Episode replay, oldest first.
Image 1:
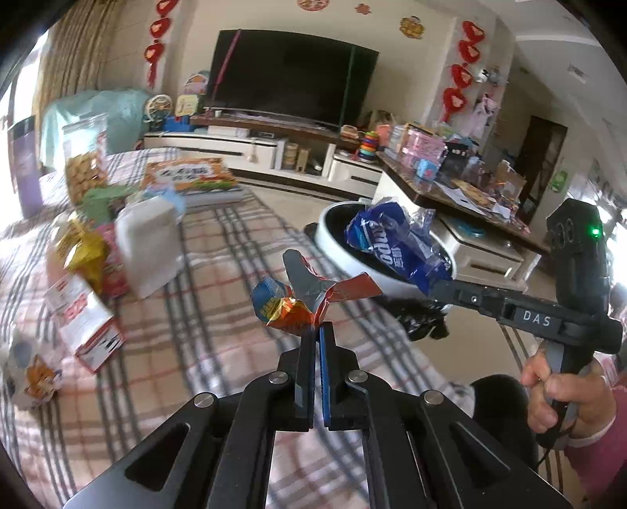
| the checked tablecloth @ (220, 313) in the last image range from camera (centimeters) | 19.3 |
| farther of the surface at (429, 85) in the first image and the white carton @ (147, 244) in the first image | surface at (429, 85) in the first image |
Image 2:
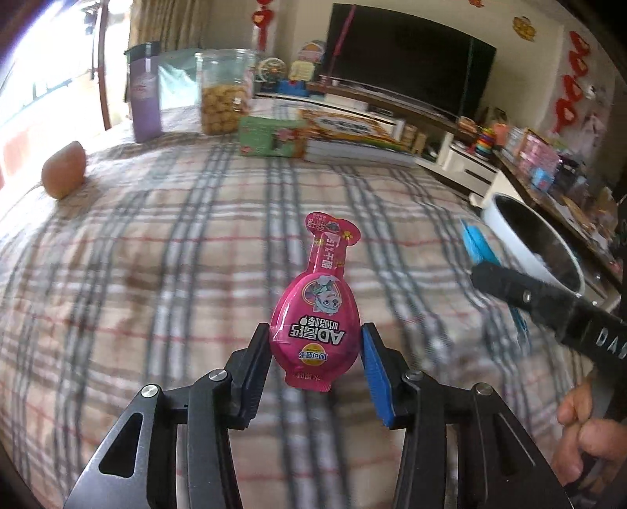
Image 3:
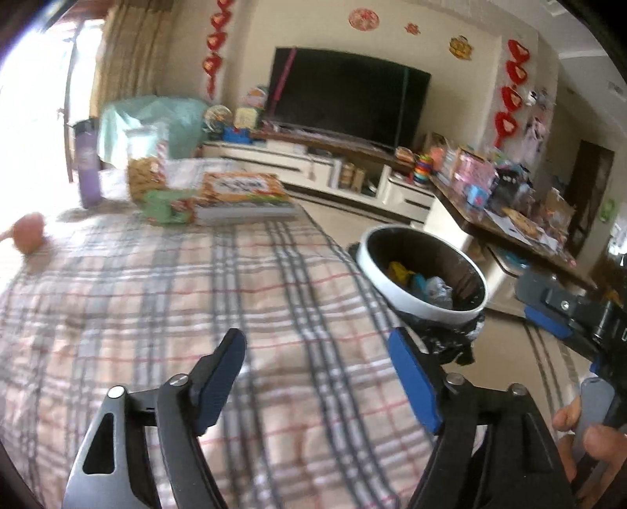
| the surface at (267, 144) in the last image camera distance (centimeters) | 162.8 |
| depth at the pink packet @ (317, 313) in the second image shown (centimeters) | 10.9 |
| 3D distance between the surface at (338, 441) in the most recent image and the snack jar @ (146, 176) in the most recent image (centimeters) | 50.0 |
